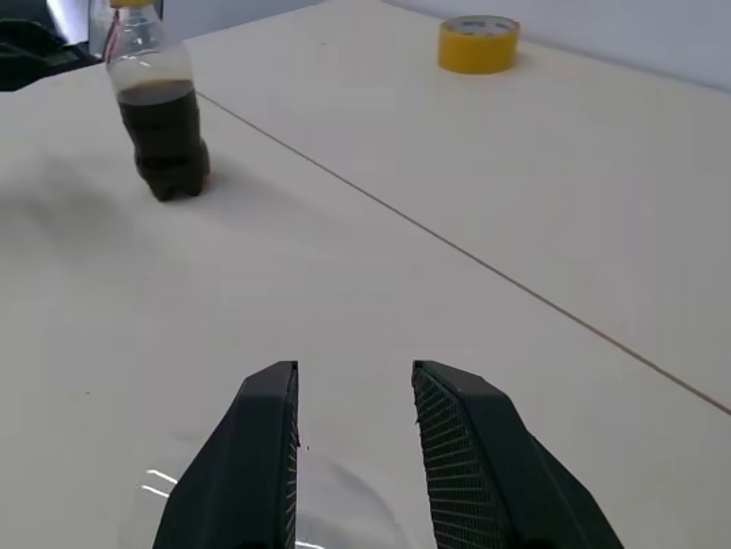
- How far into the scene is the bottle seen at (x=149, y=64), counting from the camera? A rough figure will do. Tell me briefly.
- Around 374 millimetres.
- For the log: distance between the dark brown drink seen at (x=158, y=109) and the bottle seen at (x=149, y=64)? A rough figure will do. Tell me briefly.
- 30 millimetres or so.
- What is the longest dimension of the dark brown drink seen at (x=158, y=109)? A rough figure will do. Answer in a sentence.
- It measures roughly 84 millimetres.
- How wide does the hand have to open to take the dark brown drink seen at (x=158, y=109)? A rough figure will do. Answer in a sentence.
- My estimate is 49 millimetres.
